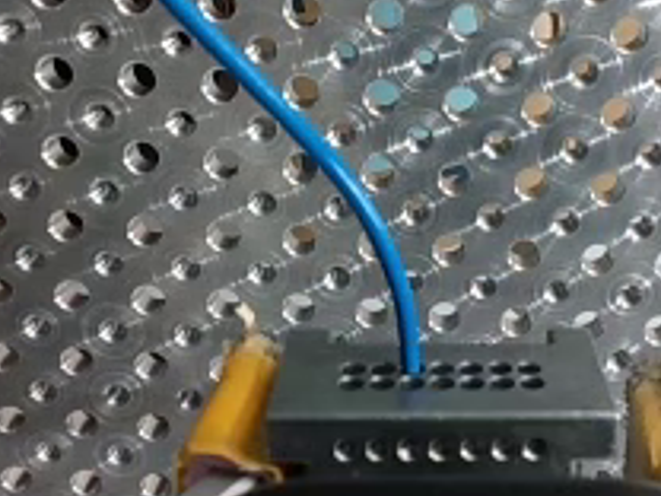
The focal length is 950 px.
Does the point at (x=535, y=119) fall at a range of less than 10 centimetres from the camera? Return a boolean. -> false
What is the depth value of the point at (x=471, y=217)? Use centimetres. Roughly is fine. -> ~28 centimetres
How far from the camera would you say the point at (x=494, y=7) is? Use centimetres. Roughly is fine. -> ~26 centimetres
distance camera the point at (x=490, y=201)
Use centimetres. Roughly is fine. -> ~28 centimetres
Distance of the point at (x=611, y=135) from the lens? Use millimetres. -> ~268 millimetres
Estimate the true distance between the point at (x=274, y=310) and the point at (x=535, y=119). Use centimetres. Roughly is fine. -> ~10 centimetres
